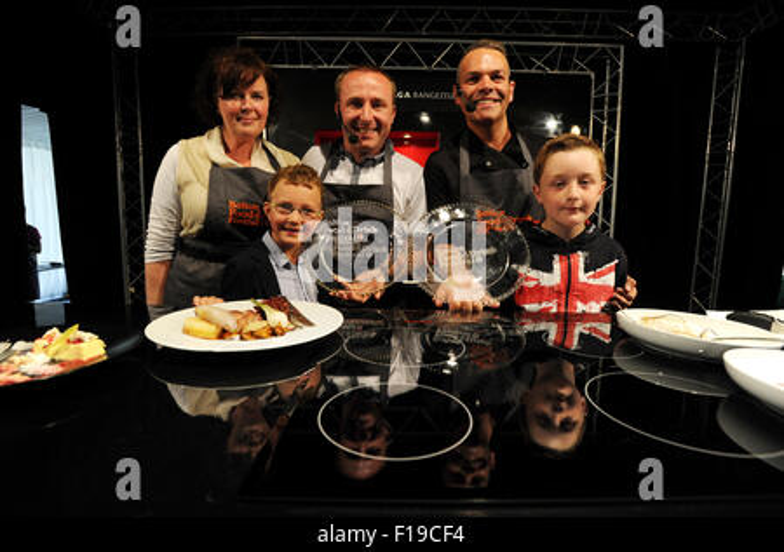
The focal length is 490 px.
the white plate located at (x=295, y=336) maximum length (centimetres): 27
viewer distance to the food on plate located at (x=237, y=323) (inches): 27
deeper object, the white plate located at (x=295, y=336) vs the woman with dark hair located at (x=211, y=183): woman with dark hair
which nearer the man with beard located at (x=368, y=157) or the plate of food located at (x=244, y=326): plate of food
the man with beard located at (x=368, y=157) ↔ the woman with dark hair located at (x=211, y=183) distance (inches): 19
